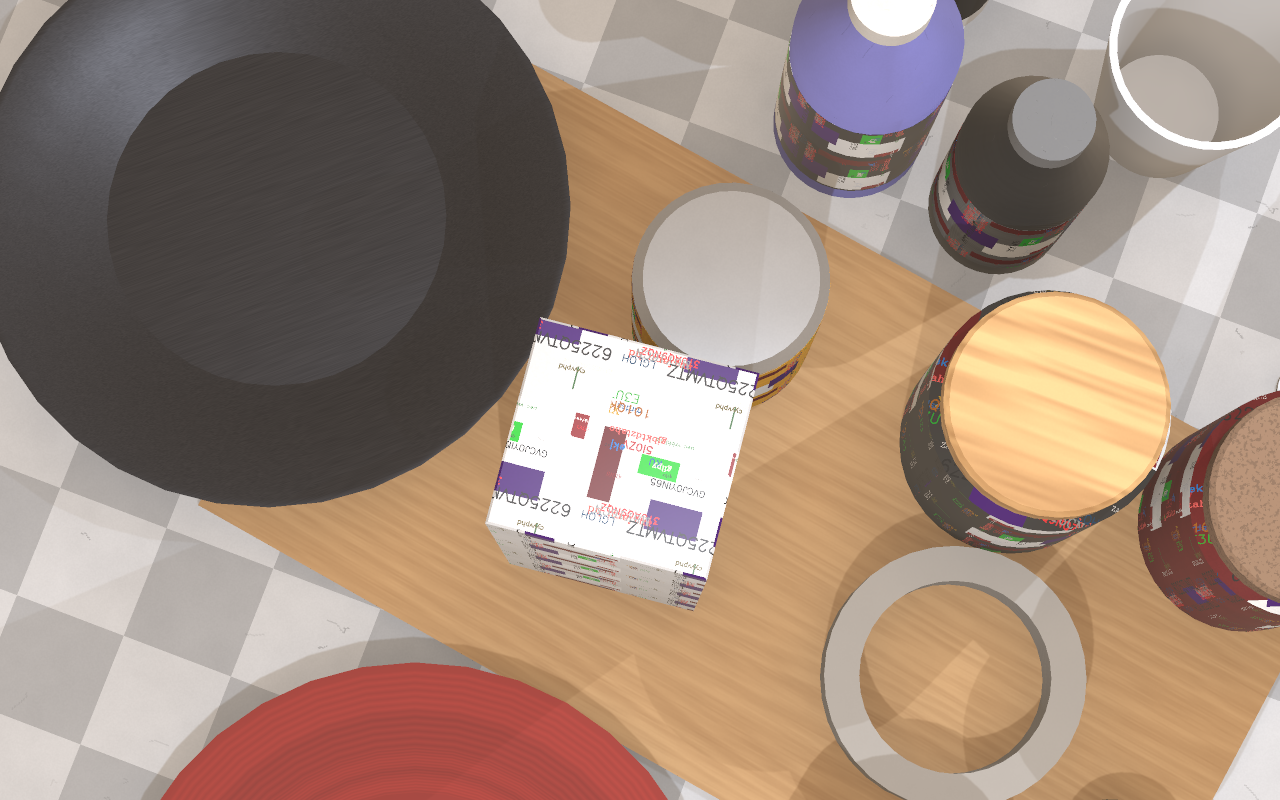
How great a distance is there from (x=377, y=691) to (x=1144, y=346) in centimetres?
33.4

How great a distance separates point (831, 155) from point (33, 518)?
0.356 m

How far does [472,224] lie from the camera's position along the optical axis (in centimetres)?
114.4

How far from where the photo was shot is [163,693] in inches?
44.45

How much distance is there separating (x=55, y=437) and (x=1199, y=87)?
0.493 meters

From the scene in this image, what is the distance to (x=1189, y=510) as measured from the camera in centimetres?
102.7

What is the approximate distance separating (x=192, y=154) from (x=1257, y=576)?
18.20 inches

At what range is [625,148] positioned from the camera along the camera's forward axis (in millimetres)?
1156

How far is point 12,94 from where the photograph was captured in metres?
1.135

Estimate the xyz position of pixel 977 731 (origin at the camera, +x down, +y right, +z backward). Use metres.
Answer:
(0.134, 0.136, -1.126)

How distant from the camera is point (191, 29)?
115.2 cm

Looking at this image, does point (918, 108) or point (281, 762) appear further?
point (281, 762)

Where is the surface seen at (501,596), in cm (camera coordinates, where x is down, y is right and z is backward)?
(8.0, -5.6, -113.2)

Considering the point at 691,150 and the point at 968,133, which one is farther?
the point at 691,150

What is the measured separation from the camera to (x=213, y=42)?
1.154 m

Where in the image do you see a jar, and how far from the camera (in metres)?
(1035, 422), 1.005 metres

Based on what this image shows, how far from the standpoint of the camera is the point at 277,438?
3.701ft

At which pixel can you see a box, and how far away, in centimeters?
[619, 463], 94.1 centimeters
